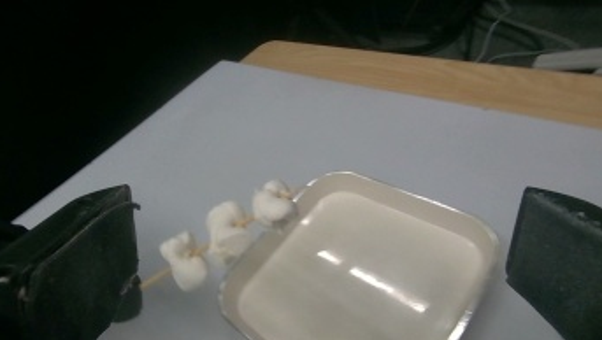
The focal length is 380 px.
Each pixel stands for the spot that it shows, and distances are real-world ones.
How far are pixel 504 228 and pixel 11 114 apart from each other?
785 millimetres

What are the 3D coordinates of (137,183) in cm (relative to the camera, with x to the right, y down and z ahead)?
(-18.9, 1.5, 43.1)

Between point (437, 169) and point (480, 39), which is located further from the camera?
point (480, 39)

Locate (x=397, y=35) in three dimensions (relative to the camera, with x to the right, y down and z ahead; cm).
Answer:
(38.6, -54.1, 156.6)

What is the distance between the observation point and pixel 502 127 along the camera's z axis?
0.328 m

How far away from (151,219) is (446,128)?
29.5cm

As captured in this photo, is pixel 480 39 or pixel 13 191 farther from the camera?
pixel 480 39

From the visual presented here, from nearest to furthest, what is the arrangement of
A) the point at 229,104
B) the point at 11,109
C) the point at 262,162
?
the point at 262,162 → the point at 229,104 → the point at 11,109

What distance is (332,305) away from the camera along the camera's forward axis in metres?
0.257

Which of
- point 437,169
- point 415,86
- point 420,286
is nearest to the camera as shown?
point 420,286

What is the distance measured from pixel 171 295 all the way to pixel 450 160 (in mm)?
254

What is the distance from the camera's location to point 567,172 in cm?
28.0

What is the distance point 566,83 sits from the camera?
1.204 feet

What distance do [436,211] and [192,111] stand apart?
359mm

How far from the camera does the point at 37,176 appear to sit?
708 mm

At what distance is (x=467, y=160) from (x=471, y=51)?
1384mm

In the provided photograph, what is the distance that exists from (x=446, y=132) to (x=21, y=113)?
0.723 metres

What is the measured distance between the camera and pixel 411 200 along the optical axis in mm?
283

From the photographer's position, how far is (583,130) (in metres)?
0.303

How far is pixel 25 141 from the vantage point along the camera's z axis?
26.91 inches

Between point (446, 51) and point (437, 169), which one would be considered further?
point (446, 51)

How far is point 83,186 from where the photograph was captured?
1.513 ft

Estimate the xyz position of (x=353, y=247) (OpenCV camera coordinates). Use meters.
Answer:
(0.039, 0.058, 0.284)
